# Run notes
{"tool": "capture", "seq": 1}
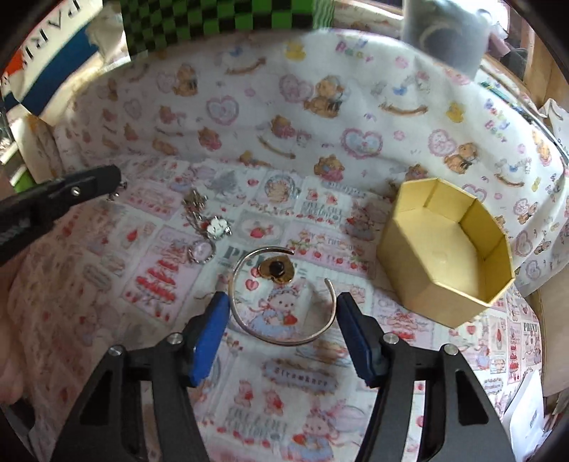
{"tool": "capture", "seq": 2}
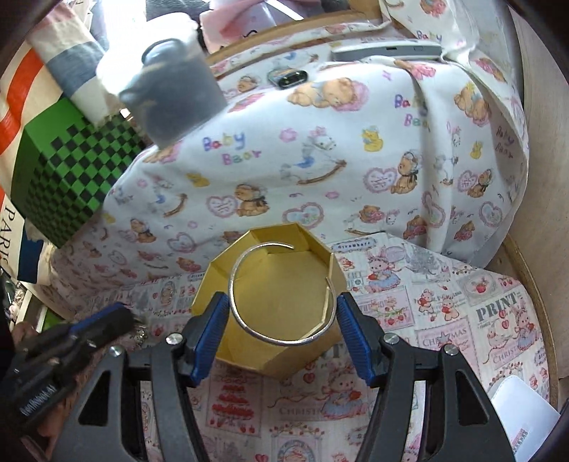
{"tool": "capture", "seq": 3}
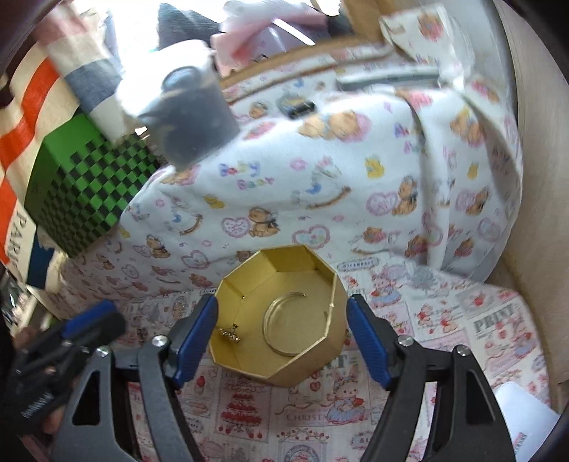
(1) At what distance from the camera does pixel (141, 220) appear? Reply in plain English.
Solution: The depth of pixel (141, 220) is 19.4 cm.
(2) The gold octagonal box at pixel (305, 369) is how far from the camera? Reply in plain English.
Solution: In camera coordinates, the gold octagonal box at pixel (305, 369) has a depth of 13.4 cm.
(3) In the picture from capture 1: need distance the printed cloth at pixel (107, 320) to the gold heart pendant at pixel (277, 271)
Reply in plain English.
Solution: The 3D distance between the printed cloth at pixel (107, 320) and the gold heart pendant at pixel (277, 271) comes to 13.6 cm.
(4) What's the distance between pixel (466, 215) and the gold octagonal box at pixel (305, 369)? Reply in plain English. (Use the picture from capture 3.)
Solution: From pixel (466, 215) to the gold octagonal box at pixel (305, 369) it is 21.6 cm.
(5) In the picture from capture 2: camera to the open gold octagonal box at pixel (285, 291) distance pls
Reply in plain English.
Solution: The camera is separated from the open gold octagonal box at pixel (285, 291) by 18.8 cm.
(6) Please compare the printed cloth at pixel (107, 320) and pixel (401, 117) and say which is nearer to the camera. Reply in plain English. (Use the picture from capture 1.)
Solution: From the camera's viewpoint, the closer of the printed cloth at pixel (107, 320) and pixel (401, 117) is the printed cloth at pixel (107, 320).
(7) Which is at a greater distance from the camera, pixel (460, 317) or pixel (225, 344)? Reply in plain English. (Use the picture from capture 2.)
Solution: From the camera's viewpoint, the farther of pixel (460, 317) and pixel (225, 344) is pixel (225, 344).
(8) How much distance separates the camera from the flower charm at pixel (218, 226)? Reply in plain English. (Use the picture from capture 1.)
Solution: The flower charm at pixel (218, 226) sits 16.2 cm from the camera.
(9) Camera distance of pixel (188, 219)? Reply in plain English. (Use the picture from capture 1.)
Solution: The camera sees pixel (188, 219) at a depth of 17.3 cm.
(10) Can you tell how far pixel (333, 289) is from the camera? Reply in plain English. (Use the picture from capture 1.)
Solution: Looking through the camera, pixel (333, 289) is about 13.7 cm away.
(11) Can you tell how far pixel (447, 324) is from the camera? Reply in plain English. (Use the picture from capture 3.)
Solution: The distance from the camera to pixel (447, 324) is 13.9 cm.
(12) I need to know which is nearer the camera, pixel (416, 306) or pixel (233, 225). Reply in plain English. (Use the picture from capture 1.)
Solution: Of pixel (416, 306) and pixel (233, 225), the shallower in depth is pixel (416, 306).
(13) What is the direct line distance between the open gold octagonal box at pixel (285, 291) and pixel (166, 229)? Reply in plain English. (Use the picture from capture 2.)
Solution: The distance of the open gold octagonal box at pixel (285, 291) from pixel (166, 229) is about 13.5 cm.
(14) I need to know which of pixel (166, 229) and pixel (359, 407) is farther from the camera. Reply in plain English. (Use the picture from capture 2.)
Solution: Of pixel (166, 229) and pixel (359, 407), the more remote from the camera is pixel (166, 229).
